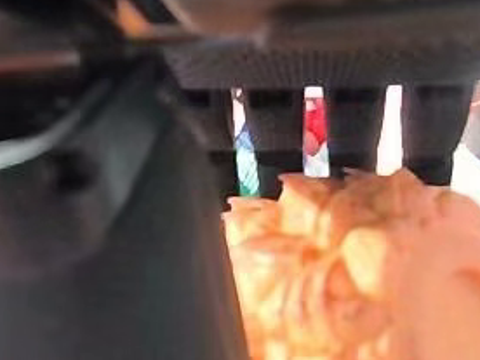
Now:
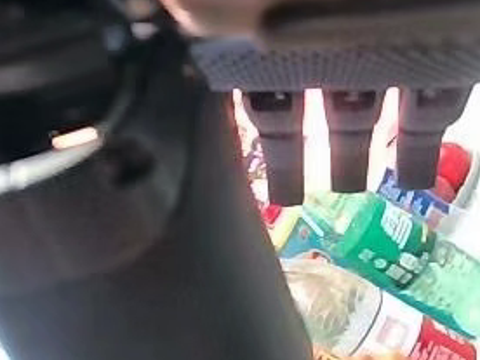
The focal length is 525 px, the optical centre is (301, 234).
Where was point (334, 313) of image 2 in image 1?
hidden
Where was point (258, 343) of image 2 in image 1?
on the gripper
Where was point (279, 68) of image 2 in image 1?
on the gripper
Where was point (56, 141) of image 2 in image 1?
moved
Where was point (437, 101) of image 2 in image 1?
on the gripper
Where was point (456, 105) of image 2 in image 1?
on the gripper
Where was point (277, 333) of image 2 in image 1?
on the gripper
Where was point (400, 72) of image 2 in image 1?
on the gripper
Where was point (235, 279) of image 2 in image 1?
on the gripper
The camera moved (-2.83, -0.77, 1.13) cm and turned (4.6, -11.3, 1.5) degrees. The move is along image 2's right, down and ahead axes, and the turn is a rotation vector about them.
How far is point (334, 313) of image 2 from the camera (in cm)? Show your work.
Same point in image 1: hidden, so can't triangulate
Depth by eye ≈ 37.8 cm
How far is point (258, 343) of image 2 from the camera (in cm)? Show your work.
Same point in image 1: it moves with the camera, so can't triangulate
Depth by eye ≈ 6.7 cm
